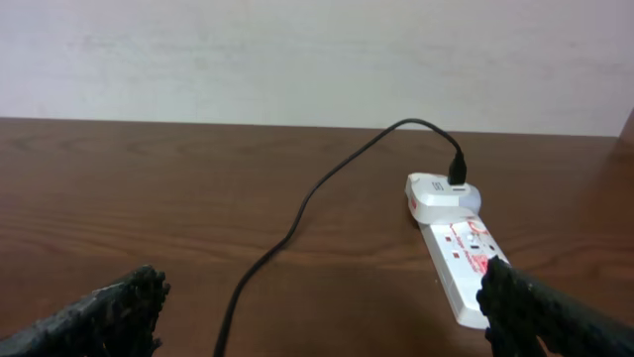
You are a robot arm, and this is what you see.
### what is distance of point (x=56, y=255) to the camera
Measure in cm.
33.0cm

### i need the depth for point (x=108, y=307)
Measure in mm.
73mm

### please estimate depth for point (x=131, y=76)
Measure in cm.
58.3cm

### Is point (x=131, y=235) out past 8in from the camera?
Yes

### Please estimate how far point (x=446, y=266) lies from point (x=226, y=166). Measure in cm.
33.7cm

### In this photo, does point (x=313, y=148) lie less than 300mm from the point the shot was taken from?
No

